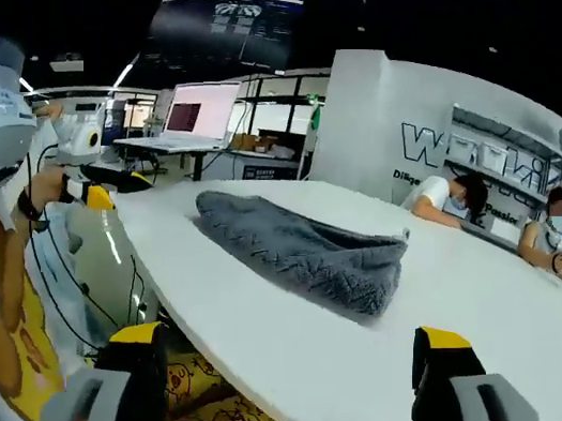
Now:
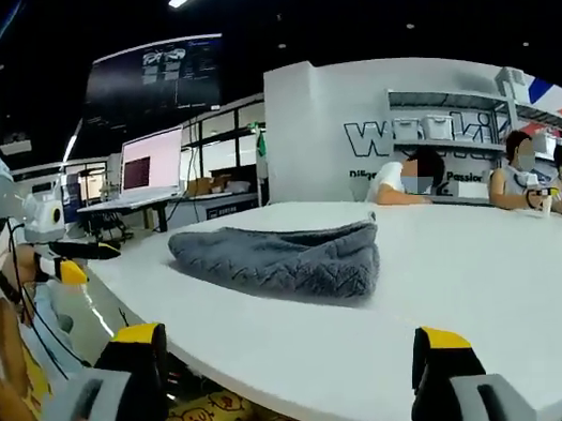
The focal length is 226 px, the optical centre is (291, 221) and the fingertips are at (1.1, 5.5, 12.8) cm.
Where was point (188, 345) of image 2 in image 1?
[189, 316]
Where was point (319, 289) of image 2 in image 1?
[333, 295]
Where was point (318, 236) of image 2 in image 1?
[348, 237]
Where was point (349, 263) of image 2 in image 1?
[370, 279]
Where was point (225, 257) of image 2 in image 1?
[250, 231]
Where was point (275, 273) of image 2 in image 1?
[295, 266]
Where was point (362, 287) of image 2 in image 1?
[374, 308]
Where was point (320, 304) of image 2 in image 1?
[330, 311]
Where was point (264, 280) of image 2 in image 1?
[282, 269]
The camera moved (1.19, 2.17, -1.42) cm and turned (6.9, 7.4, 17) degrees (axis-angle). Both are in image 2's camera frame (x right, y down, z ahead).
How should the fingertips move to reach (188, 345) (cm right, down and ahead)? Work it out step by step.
Same point in image 1: (189, 316)
Lens distortion: too large to triangulate
Estimated depth ≈ 17.8 cm
Right of the camera ≈ -9.9 cm
Down from the camera ≈ 12.0 cm
Offset = (right, down, depth) − fingertips = (-9.9, 12.0, 17.8) − (1.1, 5.5, 12.8) = (-11.0, 6.5, 5.0) cm
Would closing now pinch that exact spot? no
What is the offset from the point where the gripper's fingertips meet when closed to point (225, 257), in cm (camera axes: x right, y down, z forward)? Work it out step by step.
Same point in image 1: (250, 231)
Lens distortion: too large to triangulate
Estimated depth ≈ 33.7 cm
Right of the camera ≈ -10.2 cm
Down from the camera ≈ 5.7 cm
Offset = (right, down, depth) − fingertips = (-10.2, 5.7, 33.7) − (1.1, 5.5, 12.8) = (-11.3, 0.2, 20.9) cm
Would closing now pinch that exact spot? no
